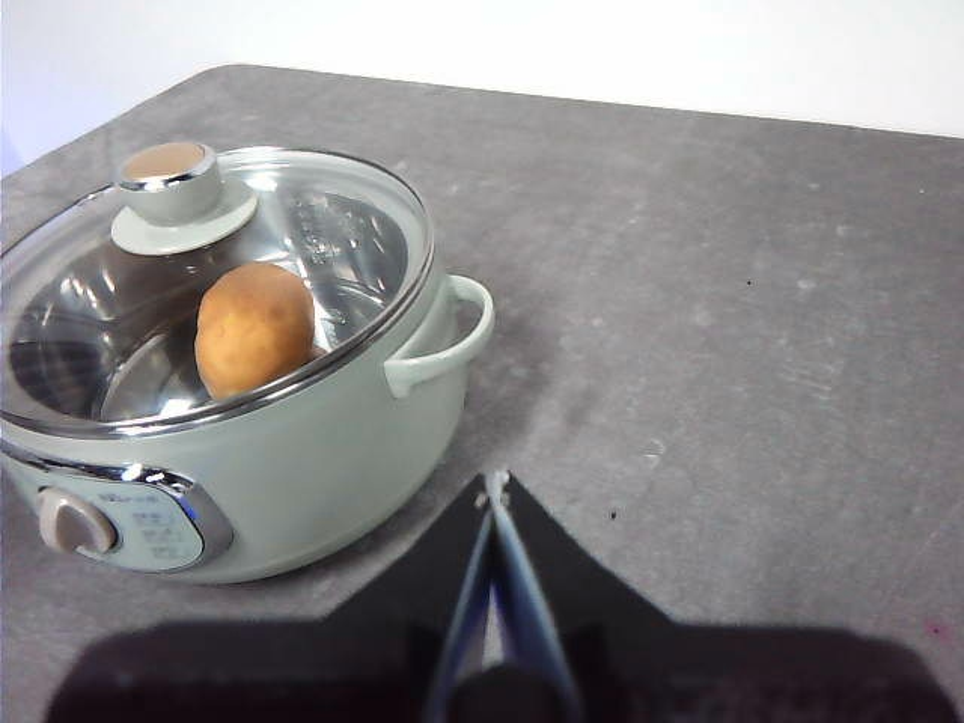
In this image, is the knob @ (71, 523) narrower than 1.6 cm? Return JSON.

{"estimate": false}

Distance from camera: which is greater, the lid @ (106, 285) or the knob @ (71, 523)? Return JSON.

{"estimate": "lid"}

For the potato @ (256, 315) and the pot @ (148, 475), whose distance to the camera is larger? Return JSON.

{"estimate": "potato"}

